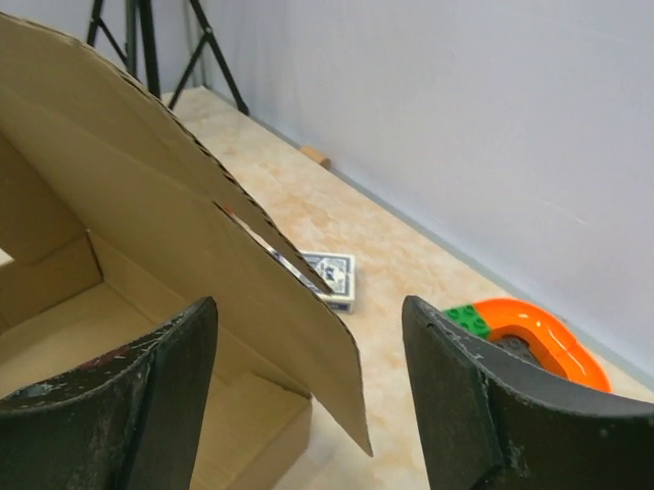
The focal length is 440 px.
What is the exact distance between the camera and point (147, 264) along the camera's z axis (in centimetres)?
30.6

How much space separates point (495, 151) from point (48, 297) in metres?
0.43

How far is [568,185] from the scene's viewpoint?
1.294 ft

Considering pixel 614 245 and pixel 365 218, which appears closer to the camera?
pixel 614 245

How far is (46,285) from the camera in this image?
364mm

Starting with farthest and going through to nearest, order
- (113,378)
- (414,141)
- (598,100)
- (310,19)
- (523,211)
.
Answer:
(310,19) > (414,141) > (523,211) > (598,100) > (113,378)

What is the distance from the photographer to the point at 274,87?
71.3 centimetres

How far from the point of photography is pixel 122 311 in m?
0.39

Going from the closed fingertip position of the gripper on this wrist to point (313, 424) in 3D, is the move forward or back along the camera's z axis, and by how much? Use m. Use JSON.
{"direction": "forward", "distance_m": 0.176}

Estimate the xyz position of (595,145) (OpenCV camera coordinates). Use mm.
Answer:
(221, -82, 364)

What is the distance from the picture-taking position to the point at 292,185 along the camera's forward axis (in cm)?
58.5

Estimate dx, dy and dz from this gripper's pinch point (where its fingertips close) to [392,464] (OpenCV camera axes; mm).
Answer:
(51, 132, 157)

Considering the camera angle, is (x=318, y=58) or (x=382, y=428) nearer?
(x=382, y=428)

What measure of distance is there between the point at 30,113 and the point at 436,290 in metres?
0.36

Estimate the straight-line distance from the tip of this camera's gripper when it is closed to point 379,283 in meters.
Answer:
0.31

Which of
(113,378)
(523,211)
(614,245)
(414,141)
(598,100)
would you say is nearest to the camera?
(113,378)

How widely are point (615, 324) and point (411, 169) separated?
0.882ft

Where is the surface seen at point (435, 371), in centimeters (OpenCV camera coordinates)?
(2.8, 3.2, 11.3)

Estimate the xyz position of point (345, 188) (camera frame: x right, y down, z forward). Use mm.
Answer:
(25, -75, 587)

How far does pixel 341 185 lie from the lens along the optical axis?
593 millimetres

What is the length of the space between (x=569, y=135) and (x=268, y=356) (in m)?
0.31

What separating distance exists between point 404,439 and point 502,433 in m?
0.27

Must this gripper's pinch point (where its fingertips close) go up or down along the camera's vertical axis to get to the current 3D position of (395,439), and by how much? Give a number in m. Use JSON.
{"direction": "down", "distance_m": 0.121}

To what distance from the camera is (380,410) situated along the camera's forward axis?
13.27 inches

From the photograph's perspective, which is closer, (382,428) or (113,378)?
(113,378)

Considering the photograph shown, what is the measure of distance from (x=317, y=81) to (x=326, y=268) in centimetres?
31.7

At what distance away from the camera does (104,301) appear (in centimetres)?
39.0
